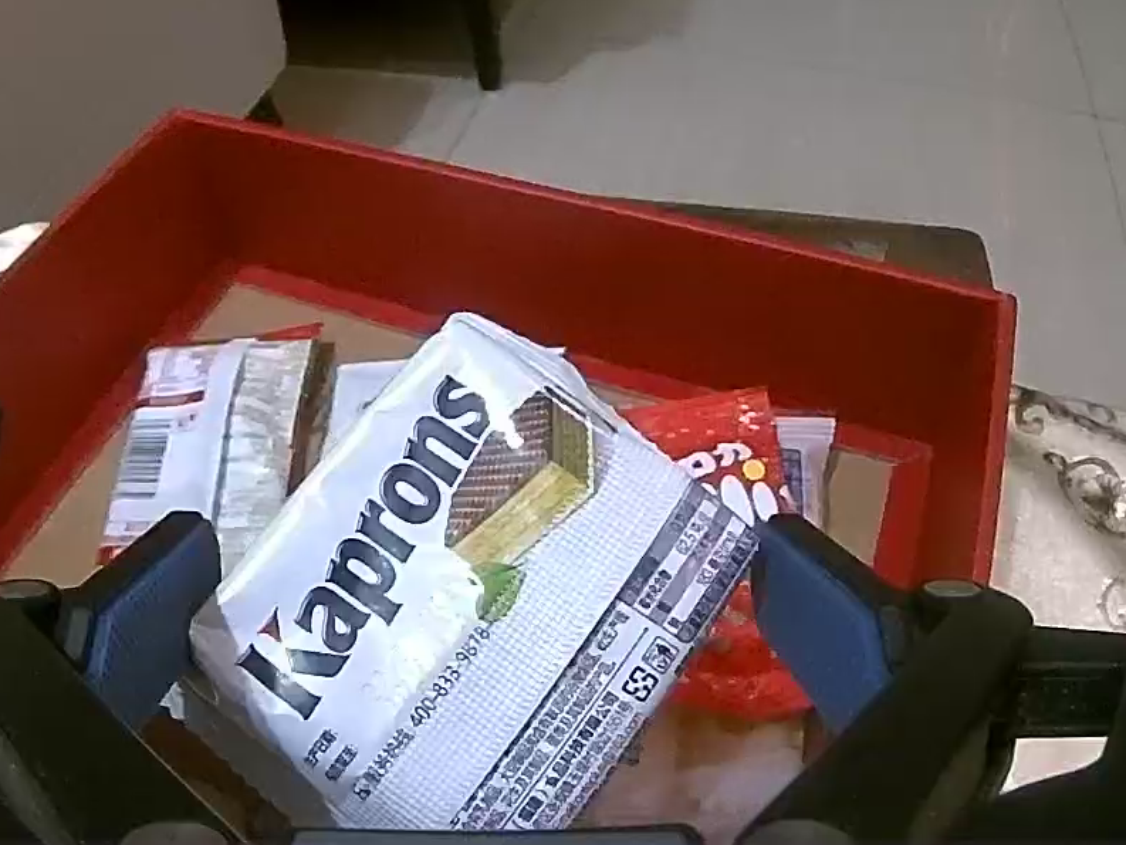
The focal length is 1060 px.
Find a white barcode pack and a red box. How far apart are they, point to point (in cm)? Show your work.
White barcode pack: at (492, 575), depth ≈ 12.9 cm
Red box: at (665, 307), depth ≈ 32.6 cm
Difference in the image plane ≈ 6.1 cm
Depth difference = 32.6 - 12.9 = 19.7 cm
Straight-line distance = √(difference in the image plane² + depth difference²) = √(6.1² + 19.7²) = 20.6 cm
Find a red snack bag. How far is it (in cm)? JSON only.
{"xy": [720, 435], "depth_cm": 28.9}
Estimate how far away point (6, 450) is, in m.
0.311
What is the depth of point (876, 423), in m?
0.322
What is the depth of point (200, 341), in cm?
36.7
